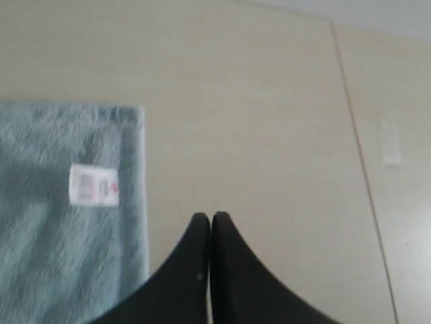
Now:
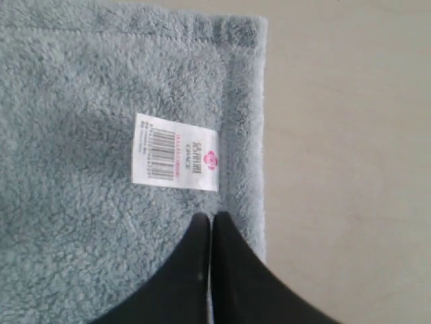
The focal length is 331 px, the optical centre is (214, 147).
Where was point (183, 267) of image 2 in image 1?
on the gripper
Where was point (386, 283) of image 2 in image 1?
hidden
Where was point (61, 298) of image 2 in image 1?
out of view
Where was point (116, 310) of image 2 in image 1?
on the gripper
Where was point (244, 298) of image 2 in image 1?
on the gripper
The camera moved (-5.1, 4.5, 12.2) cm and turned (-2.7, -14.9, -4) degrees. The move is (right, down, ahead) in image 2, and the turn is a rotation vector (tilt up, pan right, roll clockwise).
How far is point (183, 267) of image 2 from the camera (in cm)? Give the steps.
Same point in image 1: it moves with the camera, so can't triangulate
Depth by eye ≈ 8.0 cm
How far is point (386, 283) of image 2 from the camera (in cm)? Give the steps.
Same point in image 1: hidden, so can't triangulate
Depth by eye ≈ 16.3 cm
